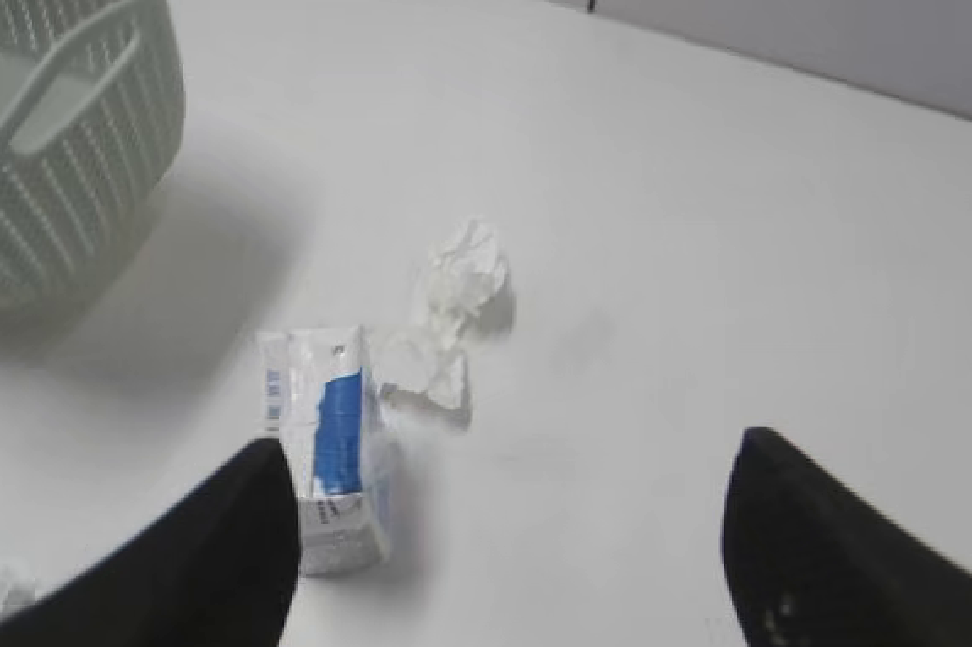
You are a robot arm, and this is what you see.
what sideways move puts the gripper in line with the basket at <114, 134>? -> left by 14.2 centimetres
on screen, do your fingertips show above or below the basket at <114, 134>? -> below
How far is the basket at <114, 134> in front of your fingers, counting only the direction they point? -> 20.8 centimetres
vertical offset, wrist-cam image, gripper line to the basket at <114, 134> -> up by 1.3 centimetres
